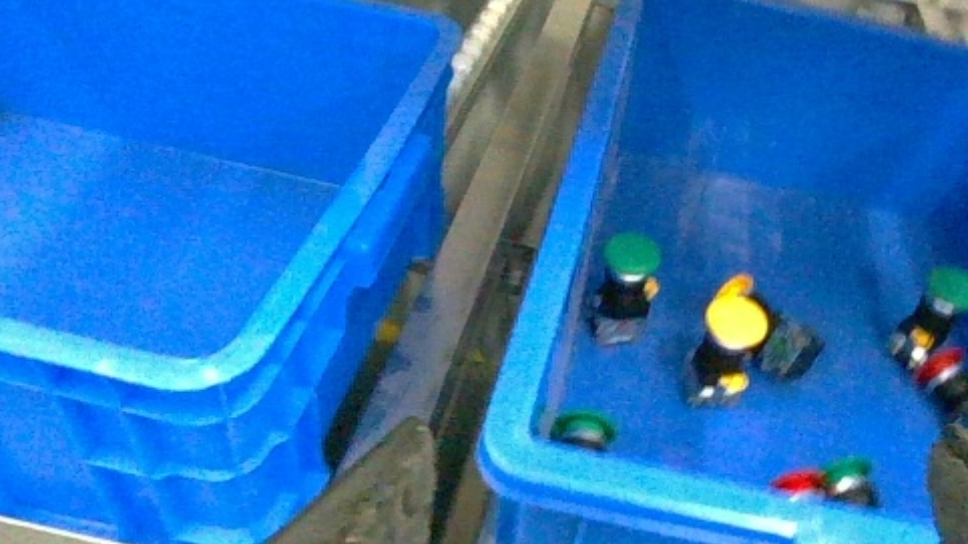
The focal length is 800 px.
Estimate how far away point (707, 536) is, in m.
0.291
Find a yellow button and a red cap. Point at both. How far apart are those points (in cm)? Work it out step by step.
Yellow button: at (734, 318), depth ≈ 50.6 cm
Red cap: at (948, 358), depth ≈ 57.9 cm
Difference in the image plane ≈ 17.2 cm
Depth difference = 57.9 − 50.6 = 7.3 cm
Total distance = √(difference in the image plane² + depth difference²) = √(17.2² + 7.3²) = 18.7 cm
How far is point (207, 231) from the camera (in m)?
0.582
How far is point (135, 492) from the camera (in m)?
0.361
